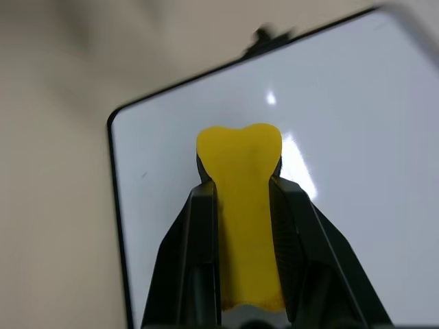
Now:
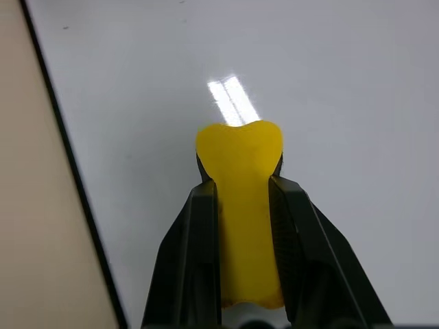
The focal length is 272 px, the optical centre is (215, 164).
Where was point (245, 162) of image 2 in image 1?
moved
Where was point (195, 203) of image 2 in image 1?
on the gripper
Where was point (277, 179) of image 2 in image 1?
on the gripper
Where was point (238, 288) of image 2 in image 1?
moved
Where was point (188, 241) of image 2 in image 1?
on the gripper
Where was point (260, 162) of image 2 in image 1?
moved
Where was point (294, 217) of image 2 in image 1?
on the gripper
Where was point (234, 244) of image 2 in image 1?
moved
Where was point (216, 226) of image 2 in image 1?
on the gripper
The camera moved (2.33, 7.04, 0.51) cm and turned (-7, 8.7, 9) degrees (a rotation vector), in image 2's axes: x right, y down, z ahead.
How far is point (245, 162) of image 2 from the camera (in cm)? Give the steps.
Same point in image 1: it moved, so can't triangulate
Estimated depth ≈ 9.8 cm
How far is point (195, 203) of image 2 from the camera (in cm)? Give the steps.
Same point in image 1: it moves with the camera, so can't triangulate
Estimated depth ≈ 7.6 cm
